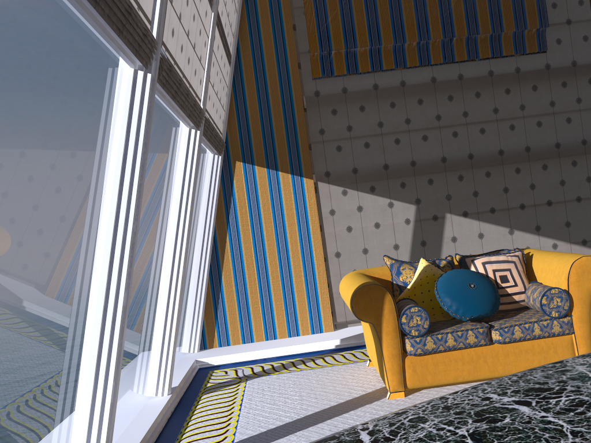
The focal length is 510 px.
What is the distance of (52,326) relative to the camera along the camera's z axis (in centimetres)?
2169

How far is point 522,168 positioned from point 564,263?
2.36m

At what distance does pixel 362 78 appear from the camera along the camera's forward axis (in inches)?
224

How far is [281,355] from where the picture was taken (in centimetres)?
518

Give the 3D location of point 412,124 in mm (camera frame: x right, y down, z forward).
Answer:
(1183, -1148, 5724)

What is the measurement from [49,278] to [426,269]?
2154 cm

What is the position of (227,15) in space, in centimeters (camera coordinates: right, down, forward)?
(-76, -202, 491)

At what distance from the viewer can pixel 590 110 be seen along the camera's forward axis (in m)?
5.82

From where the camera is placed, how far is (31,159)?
867 inches

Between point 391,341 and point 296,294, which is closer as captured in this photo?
point 391,341

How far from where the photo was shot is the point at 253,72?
5612 millimetres

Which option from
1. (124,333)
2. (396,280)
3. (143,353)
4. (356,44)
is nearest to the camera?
(124,333)

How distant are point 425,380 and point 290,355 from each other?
1938 mm

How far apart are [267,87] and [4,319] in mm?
19853

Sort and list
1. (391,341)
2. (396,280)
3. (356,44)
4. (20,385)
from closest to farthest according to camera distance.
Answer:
1. (391,341)
2. (396,280)
3. (356,44)
4. (20,385)

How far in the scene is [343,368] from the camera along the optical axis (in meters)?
4.45

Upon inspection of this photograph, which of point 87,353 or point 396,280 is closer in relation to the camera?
point 396,280

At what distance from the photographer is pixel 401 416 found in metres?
0.56

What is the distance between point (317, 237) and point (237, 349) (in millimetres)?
1469

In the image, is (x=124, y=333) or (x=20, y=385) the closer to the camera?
(x=124, y=333)

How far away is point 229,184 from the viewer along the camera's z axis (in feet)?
18.4

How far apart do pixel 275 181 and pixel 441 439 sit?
5.19 meters

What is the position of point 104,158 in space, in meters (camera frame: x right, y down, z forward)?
(-9.21, -3.13, 23.35)
